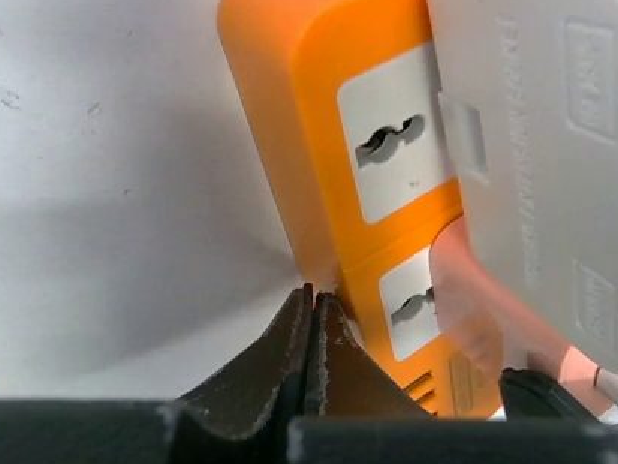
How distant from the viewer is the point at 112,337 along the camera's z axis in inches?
5.72

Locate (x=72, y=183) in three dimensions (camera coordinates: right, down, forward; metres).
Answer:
(-0.048, -0.010, 0.121)

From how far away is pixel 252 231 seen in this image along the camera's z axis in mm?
150

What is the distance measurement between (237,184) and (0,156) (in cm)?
5.0

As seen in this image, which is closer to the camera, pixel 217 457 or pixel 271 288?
pixel 217 457

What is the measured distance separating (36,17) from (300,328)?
0.240 feet

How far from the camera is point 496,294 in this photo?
0.406 ft

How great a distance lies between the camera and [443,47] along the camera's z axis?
100mm

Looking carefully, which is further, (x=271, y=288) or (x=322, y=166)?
(x=271, y=288)

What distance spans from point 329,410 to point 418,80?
0.06 metres

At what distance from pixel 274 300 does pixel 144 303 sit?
0.04 m

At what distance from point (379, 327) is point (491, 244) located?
38 mm

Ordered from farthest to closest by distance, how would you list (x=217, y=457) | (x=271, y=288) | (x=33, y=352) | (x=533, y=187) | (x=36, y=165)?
(x=271, y=288) → (x=33, y=352) → (x=36, y=165) → (x=533, y=187) → (x=217, y=457)

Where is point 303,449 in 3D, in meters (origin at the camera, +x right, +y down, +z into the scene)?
(0.000, 0.012, 0.033)

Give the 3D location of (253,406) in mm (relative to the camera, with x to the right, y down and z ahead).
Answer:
(-7, 23, 78)

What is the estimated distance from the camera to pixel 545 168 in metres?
0.09

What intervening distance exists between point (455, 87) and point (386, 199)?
2.8 centimetres

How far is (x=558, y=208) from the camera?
0.09 m

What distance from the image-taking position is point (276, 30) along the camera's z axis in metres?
0.10

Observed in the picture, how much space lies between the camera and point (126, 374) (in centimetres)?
15.3

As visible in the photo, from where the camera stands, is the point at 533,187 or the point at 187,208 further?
the point at 187,208

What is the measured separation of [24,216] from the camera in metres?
0.12

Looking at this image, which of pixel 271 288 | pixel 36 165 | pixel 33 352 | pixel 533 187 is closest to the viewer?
pixel 533 187
